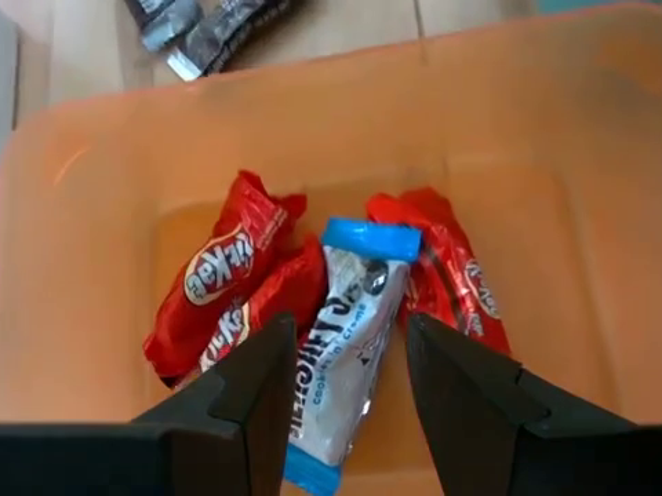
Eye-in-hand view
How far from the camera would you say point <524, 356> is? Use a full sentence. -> Seen from the camera, point <524, 356> lies at a depth of 153 millimeters.
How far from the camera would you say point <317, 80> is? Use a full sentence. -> Seen from the camera, point <317, 80> lies at a depth of 120 millimeters.
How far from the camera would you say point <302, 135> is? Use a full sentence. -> Seen from the camera, point <302, 135> lies at a depth of 143 millimeters.
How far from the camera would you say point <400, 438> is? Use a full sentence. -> Seen from the camera, point <400, 438> lies at a depth of 152 millimeters.
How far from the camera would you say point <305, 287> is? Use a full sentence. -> Seen from the camera, point <305, 287> lies at a depth of 147 millimeters.
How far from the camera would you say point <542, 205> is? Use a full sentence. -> Seen from the camera, point <542, 205> lies at a depth of 164 millimeters.
